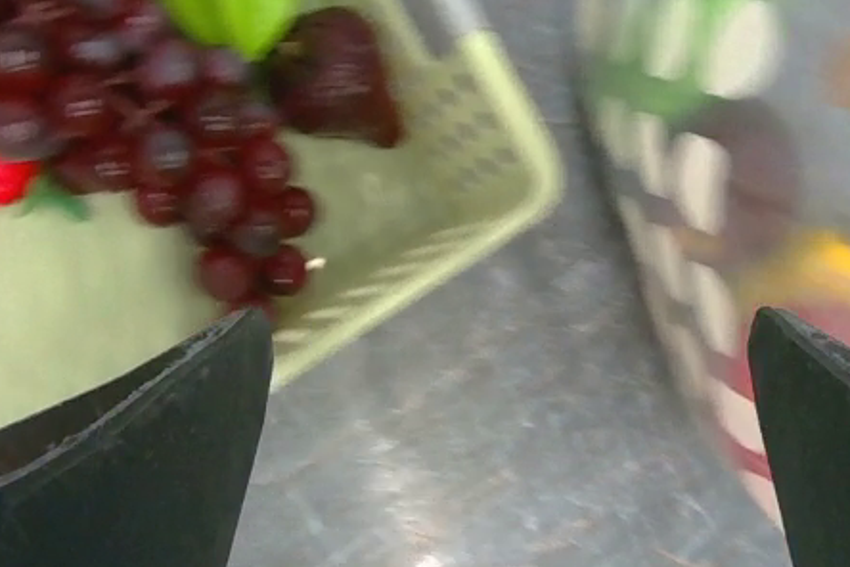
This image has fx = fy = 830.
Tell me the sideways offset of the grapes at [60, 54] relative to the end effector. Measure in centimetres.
14.1cm to the left
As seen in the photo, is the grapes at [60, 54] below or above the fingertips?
above
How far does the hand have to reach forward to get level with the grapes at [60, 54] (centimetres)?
roughly 12.5cm
